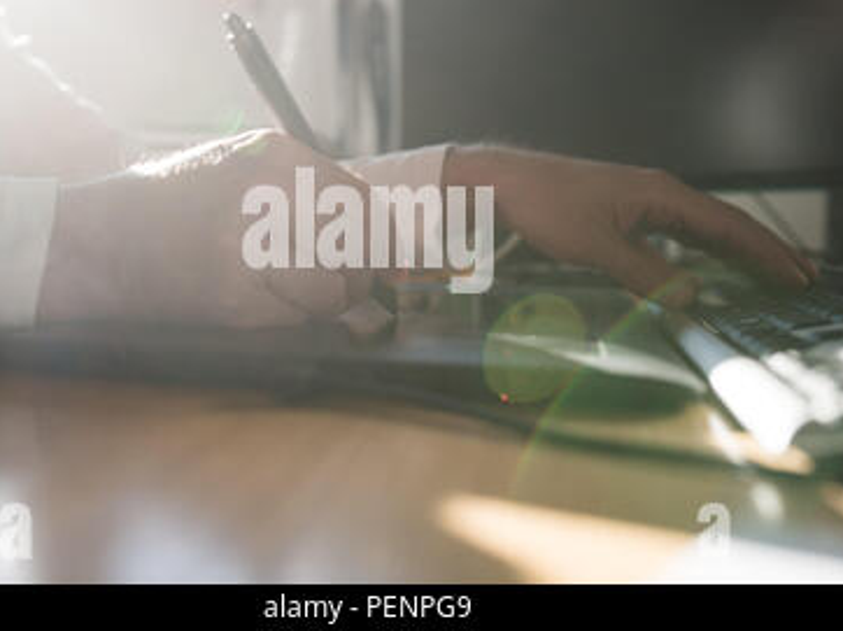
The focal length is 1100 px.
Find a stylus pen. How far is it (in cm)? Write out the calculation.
Position in the image: (268, 80)
Edges: (227, 12), (327, 152)
Size in the image = sqrt((327 - 227)^2 + (152 - 12)^2) = 172 px
True size: about 7.5 cm
Distance from the camera = focal length * true size / size in the image = 1100 * 7.5 / 172 = 48.0 cm
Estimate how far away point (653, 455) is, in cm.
32.6
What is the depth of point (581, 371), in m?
0.363
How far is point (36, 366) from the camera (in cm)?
41.9
